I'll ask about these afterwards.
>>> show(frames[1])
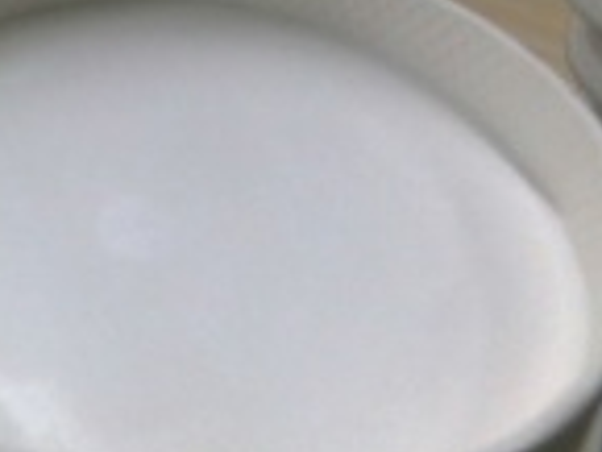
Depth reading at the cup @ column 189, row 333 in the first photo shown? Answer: 2.6 inches.
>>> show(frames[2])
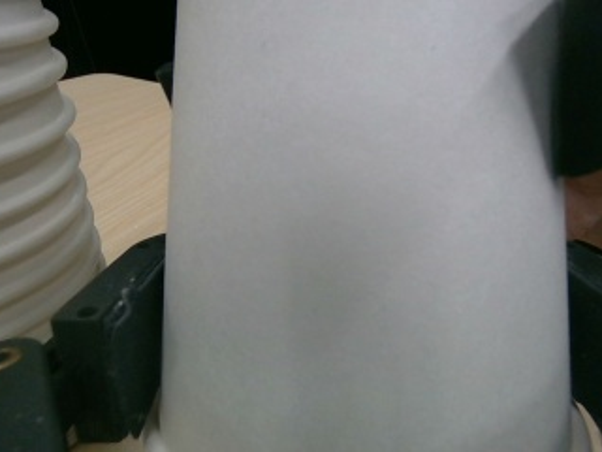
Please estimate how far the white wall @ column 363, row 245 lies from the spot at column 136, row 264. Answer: 1.9 inches.
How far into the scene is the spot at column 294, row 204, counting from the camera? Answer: 2.3 inches.
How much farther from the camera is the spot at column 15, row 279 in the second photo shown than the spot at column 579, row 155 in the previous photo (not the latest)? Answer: 1.1 inches.
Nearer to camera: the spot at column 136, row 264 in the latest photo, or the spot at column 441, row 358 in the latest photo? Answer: The spot at column 441, row 358 in the latest photo.
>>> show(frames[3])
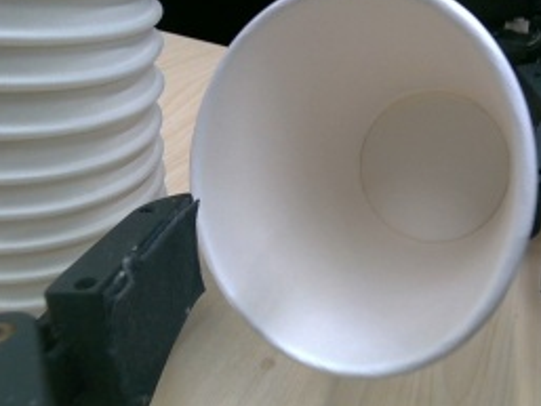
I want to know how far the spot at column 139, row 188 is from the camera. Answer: 6.6 inches.
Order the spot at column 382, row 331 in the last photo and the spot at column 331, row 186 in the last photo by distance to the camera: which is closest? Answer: The spot at column 382, row 331 in the last photo.
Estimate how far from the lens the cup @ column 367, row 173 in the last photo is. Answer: 5.9 inches.
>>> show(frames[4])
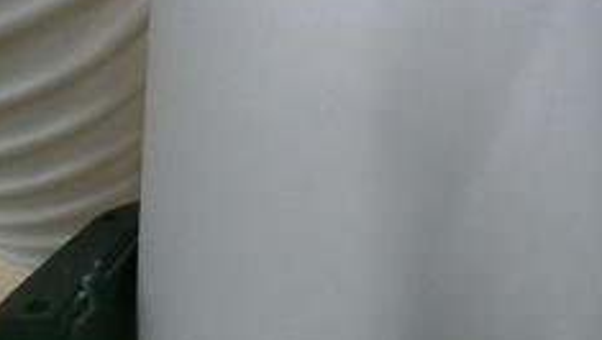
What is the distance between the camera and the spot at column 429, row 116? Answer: 2.2 inches.
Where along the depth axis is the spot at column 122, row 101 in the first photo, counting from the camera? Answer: 3.2 inches.
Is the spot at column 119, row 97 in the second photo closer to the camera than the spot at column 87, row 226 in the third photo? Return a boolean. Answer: False
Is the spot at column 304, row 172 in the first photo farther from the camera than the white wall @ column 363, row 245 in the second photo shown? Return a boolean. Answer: True
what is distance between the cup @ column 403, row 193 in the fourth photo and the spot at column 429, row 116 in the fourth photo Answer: 0.3 inches.
